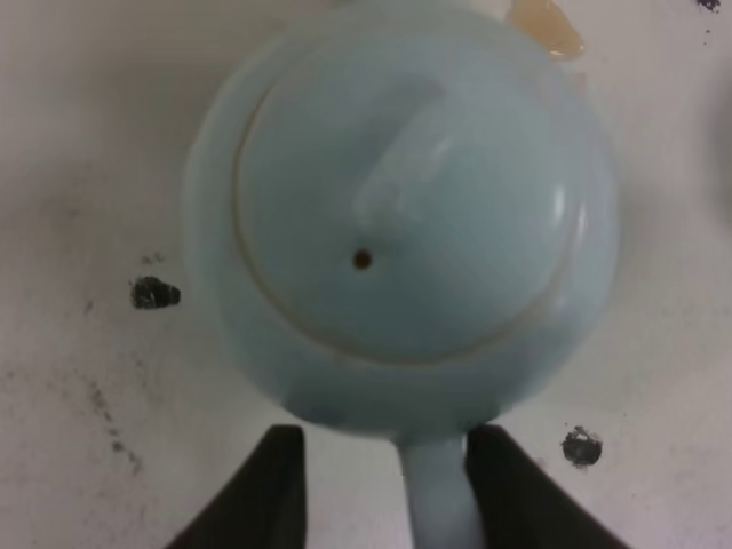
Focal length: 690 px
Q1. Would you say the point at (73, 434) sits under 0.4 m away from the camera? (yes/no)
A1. yes

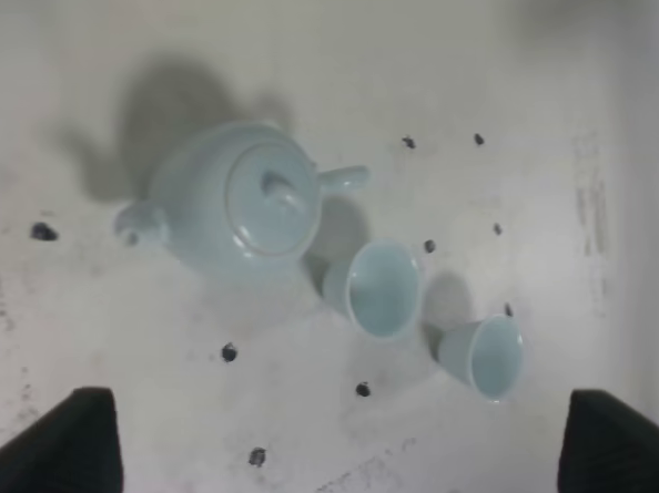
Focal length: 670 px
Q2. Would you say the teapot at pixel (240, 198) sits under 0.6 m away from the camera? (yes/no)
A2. yes

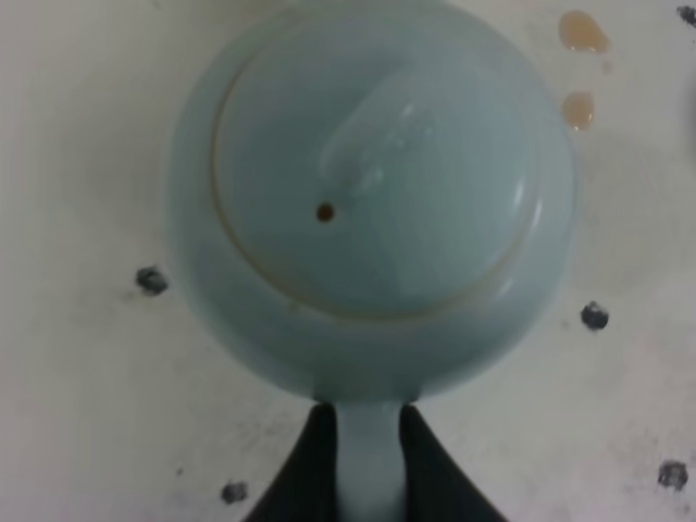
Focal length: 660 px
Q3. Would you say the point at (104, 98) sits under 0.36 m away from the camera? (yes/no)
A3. yes

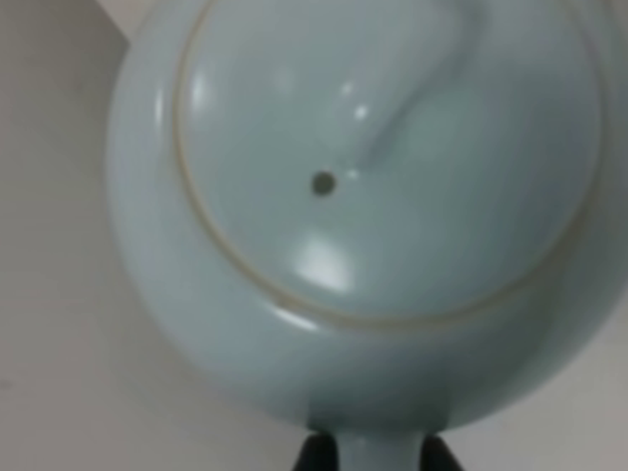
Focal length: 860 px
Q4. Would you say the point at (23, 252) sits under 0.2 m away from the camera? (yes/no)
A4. no

